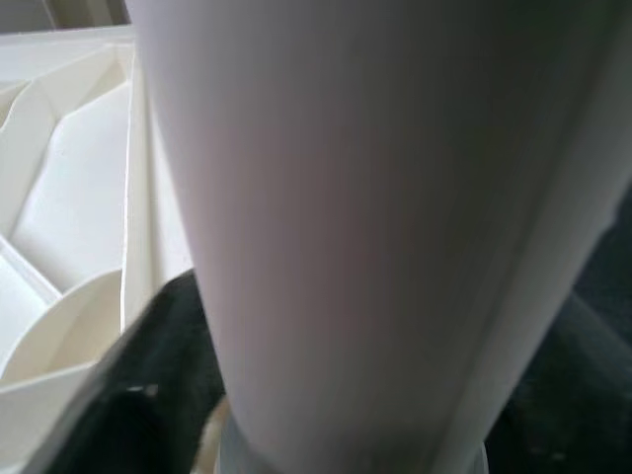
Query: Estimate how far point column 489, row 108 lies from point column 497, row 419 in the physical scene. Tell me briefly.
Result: Roughly 47 millimetres in a straight line.
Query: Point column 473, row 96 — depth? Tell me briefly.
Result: 39 millimetres or so.
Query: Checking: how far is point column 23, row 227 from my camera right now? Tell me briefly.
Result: Point column 23, row 227 sits about 181 millimetres away.
